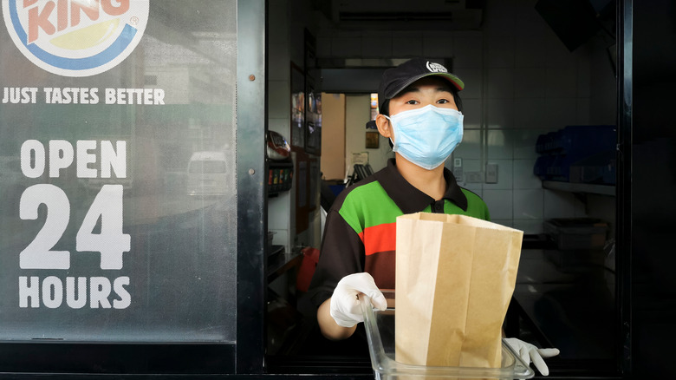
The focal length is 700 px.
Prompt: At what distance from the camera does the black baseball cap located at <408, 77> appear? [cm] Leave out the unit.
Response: 155

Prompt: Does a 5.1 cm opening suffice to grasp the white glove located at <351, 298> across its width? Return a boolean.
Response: False

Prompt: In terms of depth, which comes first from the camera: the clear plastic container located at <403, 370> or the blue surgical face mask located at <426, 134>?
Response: clear plastic container

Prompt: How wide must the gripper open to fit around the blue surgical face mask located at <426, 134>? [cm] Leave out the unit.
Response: 16

